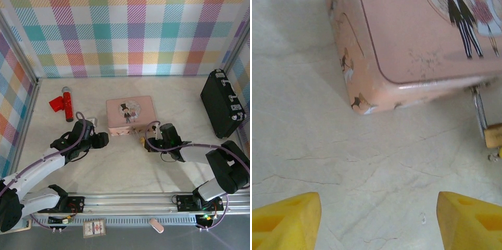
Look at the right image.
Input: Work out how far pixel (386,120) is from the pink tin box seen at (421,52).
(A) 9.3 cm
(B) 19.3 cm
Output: A
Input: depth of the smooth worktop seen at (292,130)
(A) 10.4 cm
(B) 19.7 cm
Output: B
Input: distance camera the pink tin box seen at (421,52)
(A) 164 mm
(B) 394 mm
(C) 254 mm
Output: A
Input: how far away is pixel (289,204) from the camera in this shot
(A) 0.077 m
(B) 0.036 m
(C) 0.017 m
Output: A
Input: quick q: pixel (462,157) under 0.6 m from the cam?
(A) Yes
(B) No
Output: A
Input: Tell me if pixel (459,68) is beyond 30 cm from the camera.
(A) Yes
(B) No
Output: B
